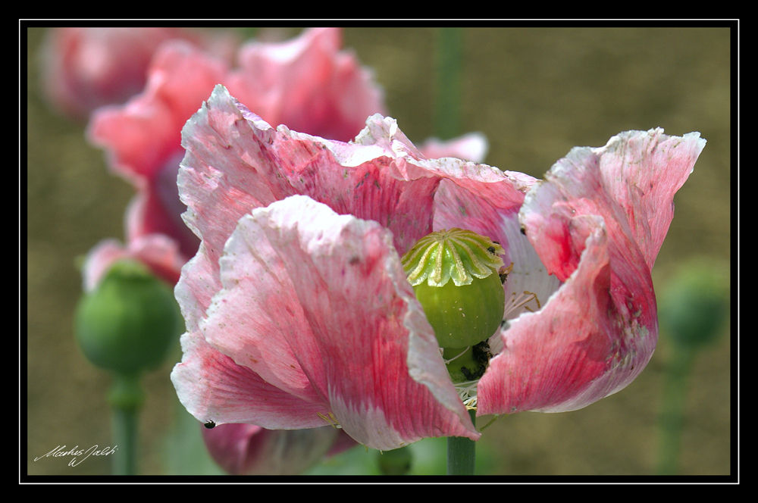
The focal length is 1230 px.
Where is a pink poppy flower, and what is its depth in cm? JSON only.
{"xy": [353, 295], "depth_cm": 24.9}
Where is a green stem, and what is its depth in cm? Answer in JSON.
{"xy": [674, 408], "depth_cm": 51.3}
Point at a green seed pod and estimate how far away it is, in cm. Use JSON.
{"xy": [457, 285], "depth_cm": 26.4}
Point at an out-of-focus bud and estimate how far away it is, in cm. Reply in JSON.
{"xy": [127, 320], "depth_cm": 38.0}
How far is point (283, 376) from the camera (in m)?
0.265
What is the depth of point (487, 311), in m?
0.266
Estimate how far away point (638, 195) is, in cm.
26.1
